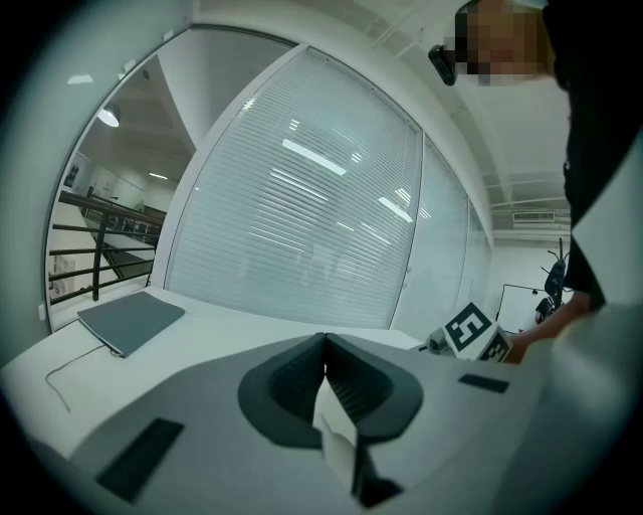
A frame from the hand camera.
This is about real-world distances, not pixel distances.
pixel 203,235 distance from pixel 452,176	2013 millimeters
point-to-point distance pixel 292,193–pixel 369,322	711 millimeters
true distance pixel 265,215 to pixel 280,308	349 millimeters
